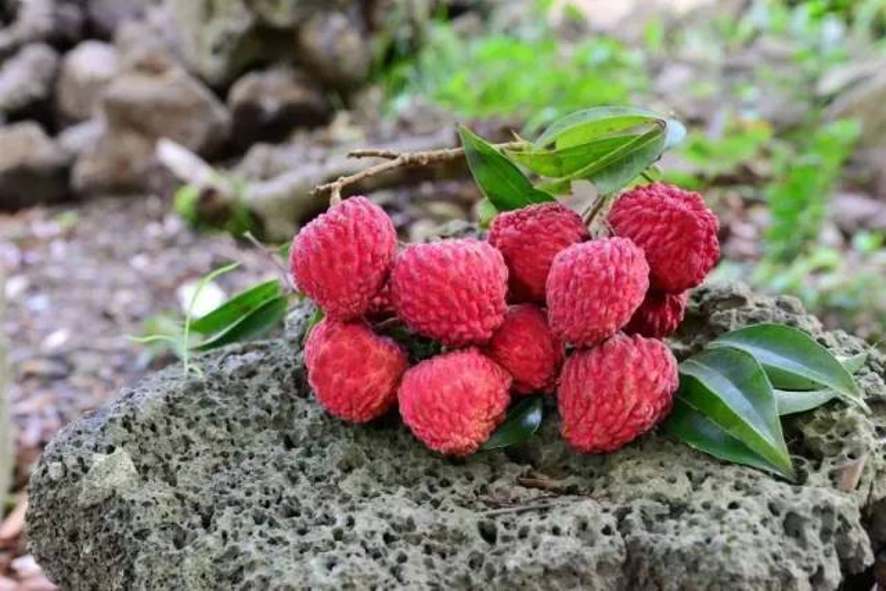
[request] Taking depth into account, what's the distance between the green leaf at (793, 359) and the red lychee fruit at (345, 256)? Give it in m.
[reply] ~0.147 m
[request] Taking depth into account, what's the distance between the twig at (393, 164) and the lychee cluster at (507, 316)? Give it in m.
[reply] ~0.065 m
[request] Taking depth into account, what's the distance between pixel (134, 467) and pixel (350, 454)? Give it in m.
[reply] ~0.071 m
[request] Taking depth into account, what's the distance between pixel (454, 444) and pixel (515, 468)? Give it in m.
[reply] ~0.023 m
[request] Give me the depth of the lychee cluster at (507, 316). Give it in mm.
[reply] ~493 mm
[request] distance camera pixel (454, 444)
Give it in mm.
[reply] ~482 mm
